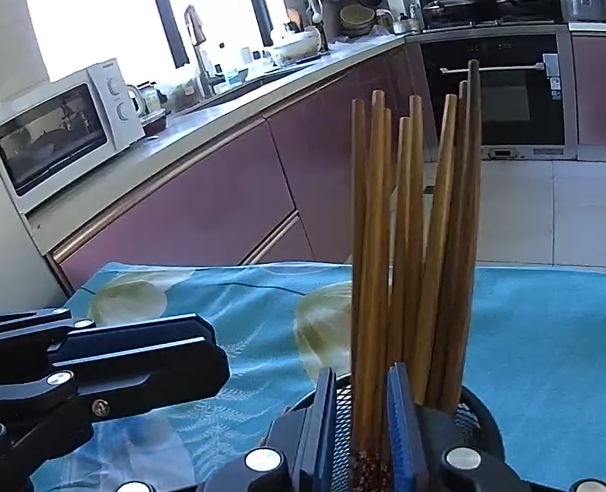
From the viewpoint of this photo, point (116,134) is 0.959 m away.
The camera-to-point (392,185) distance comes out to 0.156 m.
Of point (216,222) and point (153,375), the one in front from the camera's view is point (153,375).
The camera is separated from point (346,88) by 1.601 m.
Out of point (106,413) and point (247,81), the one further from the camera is point (247,81).
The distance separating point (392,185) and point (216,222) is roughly 0.898 m.
